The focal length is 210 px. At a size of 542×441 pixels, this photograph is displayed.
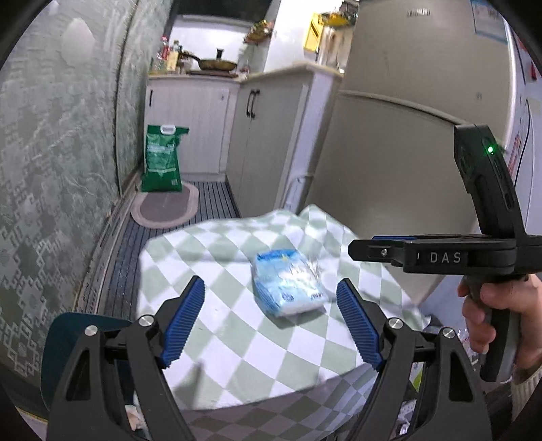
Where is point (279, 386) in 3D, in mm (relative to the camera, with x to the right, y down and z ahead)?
(7, 111, 112)

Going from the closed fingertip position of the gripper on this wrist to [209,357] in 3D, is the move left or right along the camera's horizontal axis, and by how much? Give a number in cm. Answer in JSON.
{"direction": "left", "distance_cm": 4.4}

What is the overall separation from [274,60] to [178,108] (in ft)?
2.24

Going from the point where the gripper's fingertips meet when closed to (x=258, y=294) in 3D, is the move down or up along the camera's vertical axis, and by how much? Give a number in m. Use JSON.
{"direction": "down", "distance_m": 0.030}

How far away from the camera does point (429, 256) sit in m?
0.10

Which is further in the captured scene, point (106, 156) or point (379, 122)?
point (106, 156)

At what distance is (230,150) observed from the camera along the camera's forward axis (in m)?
1.27

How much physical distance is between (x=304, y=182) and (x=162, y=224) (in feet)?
2.34

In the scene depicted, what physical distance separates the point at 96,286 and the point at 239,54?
1.82m

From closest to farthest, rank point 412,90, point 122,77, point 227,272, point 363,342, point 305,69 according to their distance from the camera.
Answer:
point 363,342 < point 227,272 < point 412,90 < point 305,69 < point 122,77

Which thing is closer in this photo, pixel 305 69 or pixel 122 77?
pixel 305 69

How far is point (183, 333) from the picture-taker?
7.9 cm

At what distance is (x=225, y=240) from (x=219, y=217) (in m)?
0.87

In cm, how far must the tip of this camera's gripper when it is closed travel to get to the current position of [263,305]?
6.7

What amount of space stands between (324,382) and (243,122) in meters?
1.10

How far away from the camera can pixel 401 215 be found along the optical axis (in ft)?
0.98

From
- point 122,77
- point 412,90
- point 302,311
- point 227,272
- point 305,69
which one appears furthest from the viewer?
point 122,77

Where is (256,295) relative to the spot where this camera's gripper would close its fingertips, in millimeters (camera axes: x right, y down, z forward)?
(-12, 33, 62)

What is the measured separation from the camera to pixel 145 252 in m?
0.19

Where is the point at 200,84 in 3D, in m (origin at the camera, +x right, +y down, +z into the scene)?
(-0.412, -0.844, 0.998)

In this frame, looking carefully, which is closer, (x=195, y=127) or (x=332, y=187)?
(x=332, y=187)

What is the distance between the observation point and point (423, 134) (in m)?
0.23

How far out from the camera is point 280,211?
0.35 meters

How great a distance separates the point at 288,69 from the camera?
19.09 inches

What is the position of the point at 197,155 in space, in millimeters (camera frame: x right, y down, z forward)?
(-475, -458, 1267)

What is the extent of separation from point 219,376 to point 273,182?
57.4cm

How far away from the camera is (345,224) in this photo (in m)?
0.44
